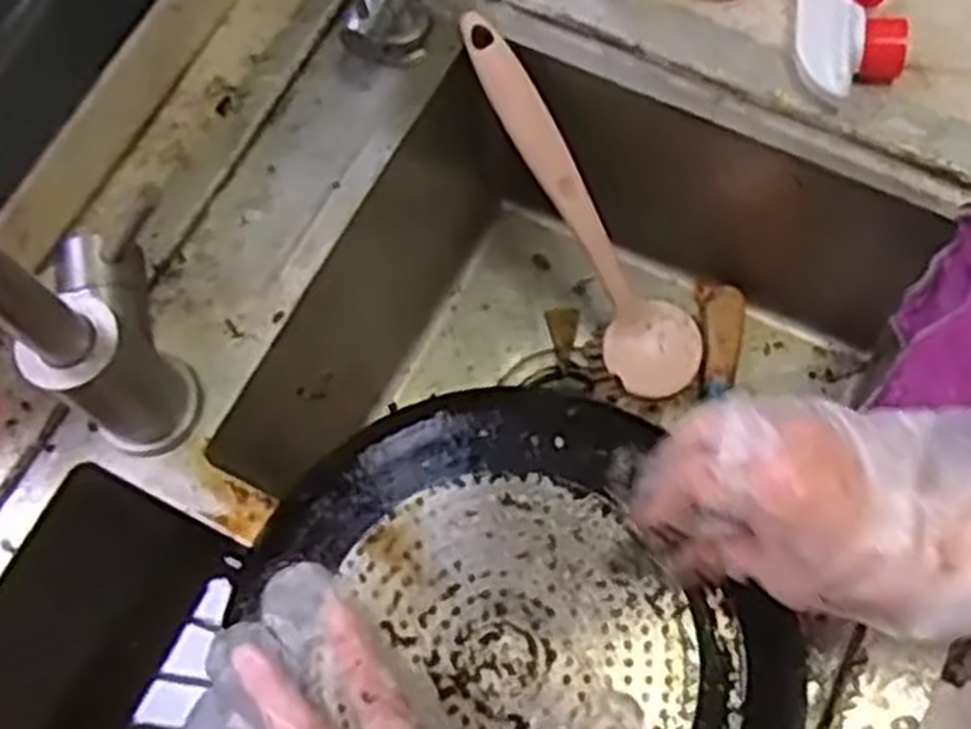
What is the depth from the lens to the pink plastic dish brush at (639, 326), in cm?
66.8
